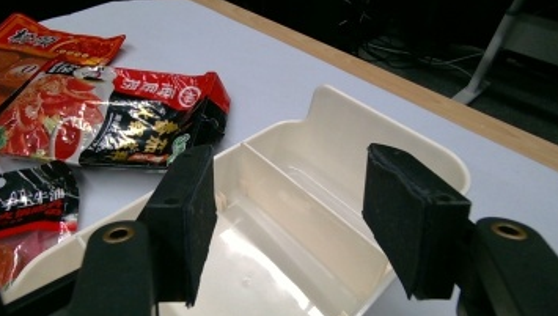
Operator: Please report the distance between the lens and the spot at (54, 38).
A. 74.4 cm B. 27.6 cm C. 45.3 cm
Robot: C
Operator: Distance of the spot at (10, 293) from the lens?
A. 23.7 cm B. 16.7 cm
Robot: B
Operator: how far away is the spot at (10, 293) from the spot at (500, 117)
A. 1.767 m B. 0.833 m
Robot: A
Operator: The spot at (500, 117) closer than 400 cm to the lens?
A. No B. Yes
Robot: B
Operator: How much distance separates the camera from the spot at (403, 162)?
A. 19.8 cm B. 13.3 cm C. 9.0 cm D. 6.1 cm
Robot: C
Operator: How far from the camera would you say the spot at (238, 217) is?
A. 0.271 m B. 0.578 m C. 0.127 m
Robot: A
